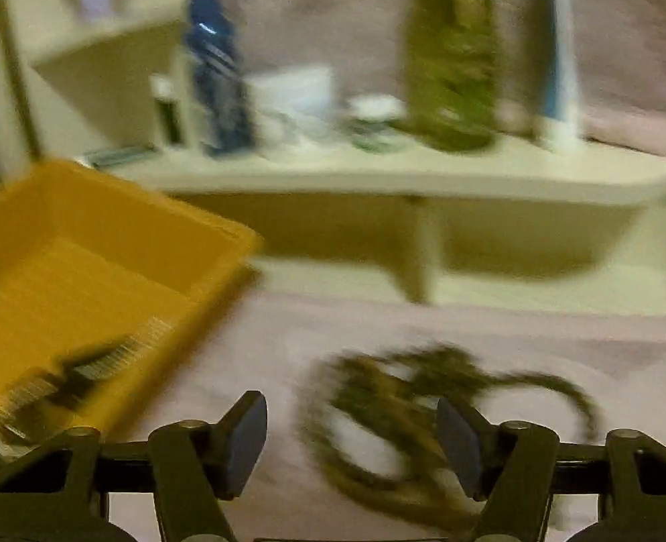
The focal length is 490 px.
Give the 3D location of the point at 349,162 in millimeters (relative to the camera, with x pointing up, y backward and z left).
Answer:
(71, -326, -11)

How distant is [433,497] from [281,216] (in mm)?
308

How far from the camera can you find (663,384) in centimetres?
23.8

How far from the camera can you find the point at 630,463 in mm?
70

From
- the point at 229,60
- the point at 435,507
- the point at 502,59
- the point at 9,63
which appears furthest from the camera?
the point at 9,63

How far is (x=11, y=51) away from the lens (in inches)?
19.27

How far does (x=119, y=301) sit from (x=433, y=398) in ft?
0.83

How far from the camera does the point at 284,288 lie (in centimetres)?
40.2

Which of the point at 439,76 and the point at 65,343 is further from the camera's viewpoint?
the point at 65,343

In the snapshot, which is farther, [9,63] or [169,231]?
[9,63]

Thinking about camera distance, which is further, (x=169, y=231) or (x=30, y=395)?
(x=169, y=231)

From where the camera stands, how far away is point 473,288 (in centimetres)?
36.4

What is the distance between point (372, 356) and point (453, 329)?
2.22 inches

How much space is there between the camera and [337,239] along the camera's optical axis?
451 mm

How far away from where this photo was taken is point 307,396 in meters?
0.28

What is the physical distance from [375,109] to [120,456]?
297 millimetres

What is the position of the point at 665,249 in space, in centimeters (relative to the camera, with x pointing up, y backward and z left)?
(1.8, -33.8, -26.6)

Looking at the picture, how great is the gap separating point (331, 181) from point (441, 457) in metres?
0.18

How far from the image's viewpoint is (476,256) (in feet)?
1.31

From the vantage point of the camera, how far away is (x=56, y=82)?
407 mm

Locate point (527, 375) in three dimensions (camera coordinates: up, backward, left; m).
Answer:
(-0.060, -0.268, -0.111)

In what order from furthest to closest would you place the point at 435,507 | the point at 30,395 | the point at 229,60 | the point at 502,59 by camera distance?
the point at 229,60 → the point at 502,59 → the point at 30,395 → the point at 435,507
